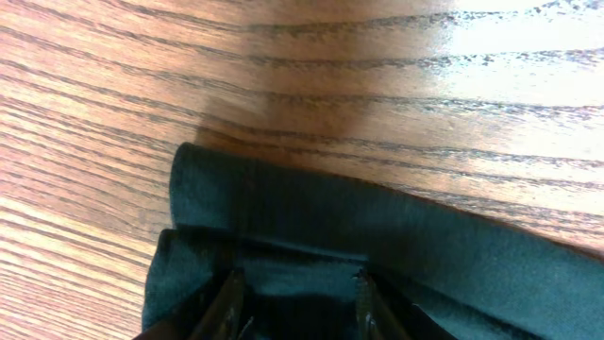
(1) Is the cloth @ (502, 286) rightward of where the gripper currently is?
Solution: Yes
